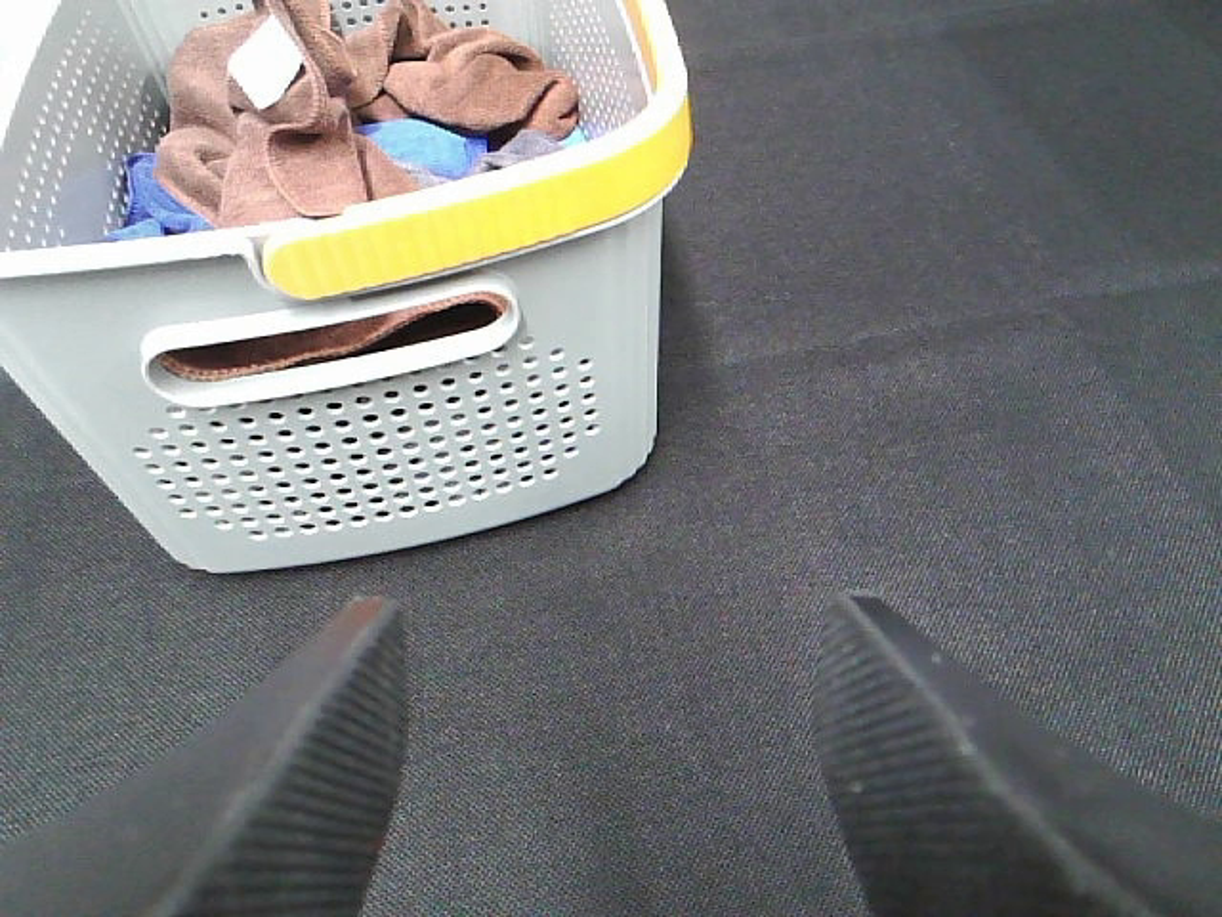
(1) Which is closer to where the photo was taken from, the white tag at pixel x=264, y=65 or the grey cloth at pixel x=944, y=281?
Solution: white tag
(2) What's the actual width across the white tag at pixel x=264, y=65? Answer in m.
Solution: 0.032
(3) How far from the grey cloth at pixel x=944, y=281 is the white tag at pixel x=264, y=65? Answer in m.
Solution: 0.352
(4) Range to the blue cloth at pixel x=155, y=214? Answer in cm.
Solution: 47.2
